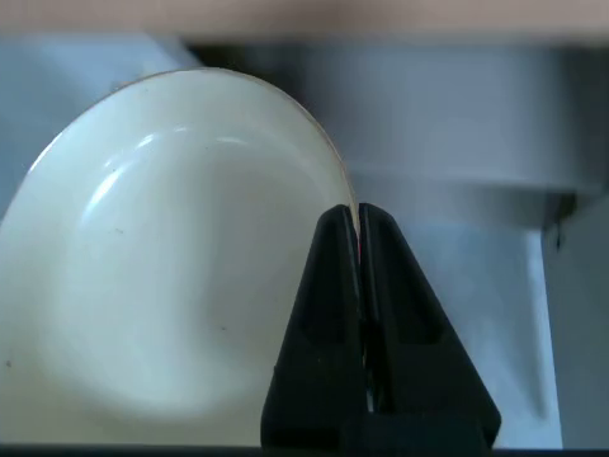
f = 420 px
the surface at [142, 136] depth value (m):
0.175
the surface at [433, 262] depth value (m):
0.878
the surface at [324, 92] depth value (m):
0.579
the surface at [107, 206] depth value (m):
0.177
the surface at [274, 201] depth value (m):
0.164
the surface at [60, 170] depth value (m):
0.171
